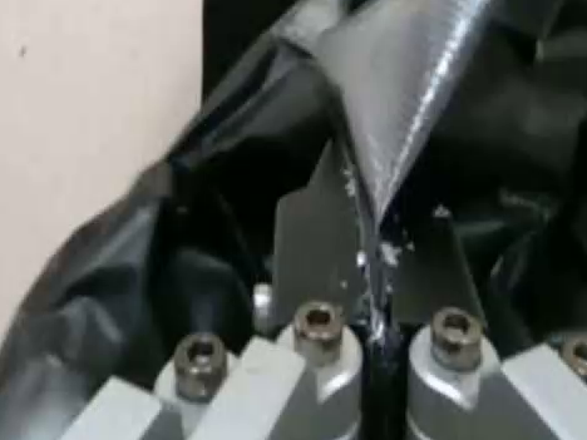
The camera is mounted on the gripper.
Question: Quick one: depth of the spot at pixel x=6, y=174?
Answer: Close to 50.8 centimeters.

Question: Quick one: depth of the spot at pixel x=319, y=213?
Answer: Close to 12.6 centimeters.

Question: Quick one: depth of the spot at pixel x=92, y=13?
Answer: Close to 43.1 centimeters.

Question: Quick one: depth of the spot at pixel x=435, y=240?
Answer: Close to 12.3 centimeters.

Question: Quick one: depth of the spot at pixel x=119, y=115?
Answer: Close to 43.3 centimeters.

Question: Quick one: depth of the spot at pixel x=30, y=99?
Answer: Close to 47.8 centimeters.

